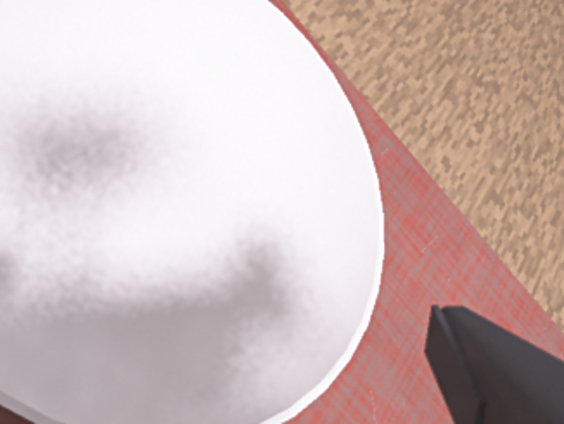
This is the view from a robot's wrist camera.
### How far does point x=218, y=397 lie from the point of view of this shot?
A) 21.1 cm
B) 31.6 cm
A

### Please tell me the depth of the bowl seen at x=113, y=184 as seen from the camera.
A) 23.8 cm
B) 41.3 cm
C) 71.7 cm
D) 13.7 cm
A

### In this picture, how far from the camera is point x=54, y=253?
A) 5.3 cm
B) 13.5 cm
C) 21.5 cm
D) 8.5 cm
C

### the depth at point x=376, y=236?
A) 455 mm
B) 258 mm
B

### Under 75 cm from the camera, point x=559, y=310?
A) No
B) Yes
A

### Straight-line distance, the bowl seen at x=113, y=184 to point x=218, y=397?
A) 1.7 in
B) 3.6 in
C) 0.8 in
B

